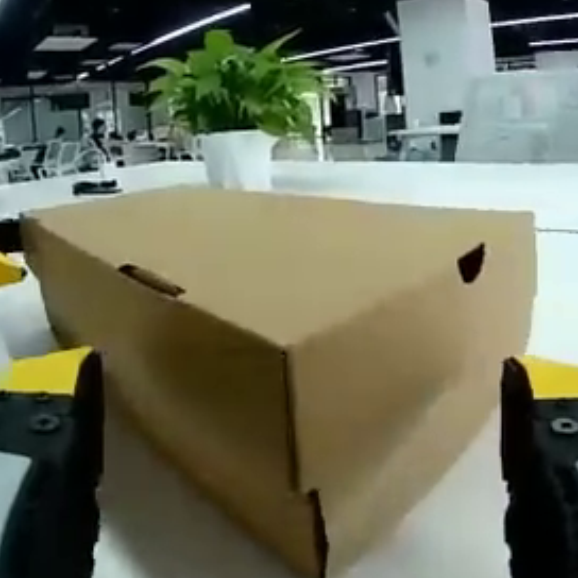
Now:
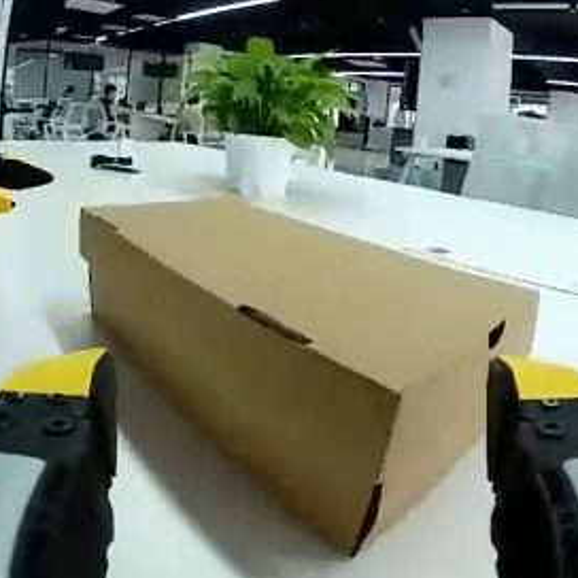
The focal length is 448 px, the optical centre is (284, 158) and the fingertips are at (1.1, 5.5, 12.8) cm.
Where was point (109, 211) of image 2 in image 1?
[48, 212]
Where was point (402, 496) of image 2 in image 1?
[378, 501]
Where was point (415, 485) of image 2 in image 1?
[395, 486]
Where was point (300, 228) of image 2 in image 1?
[250, 196]
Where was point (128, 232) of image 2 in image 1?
[56, 226]
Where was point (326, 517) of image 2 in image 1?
[282, 539]
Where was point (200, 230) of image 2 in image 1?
[133, 215]
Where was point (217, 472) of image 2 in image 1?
[179, 502]
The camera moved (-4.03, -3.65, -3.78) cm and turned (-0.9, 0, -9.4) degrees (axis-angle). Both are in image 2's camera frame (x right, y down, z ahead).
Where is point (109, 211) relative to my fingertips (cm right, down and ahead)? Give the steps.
Same point in image 1: (48, 212)
Lens distortion: too large to triangulate
Estimated depth: about 34.0 cm
Right of the camera: about -14.1 cm
Down from the camera: about 4.3 cm
From the fingertips = (right, down, depth) - fingertips = (-14.1, 4.3, 34.0) - (1.1, 5.5, 12.8) = (-15.2, -1.2, 21.2) cm
Would the fingertips close on that exact spot? no
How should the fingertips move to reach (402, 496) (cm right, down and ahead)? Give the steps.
Same point in image 1: (378, 501)
Lens distortion: too large to triangulate
Estimated depth: about 14.9 cm
Right of the camera: about 5.2 cm
Down from the camera: about 14.8 cm
From the fingertips = (right, down, depth) - fingertips = (5.2, 14.8, 14.9) - (1.1, 5.5, 12.8) = (4.1, 9.3, 2.1) cm
Would the fingertips close on that exact spot? no
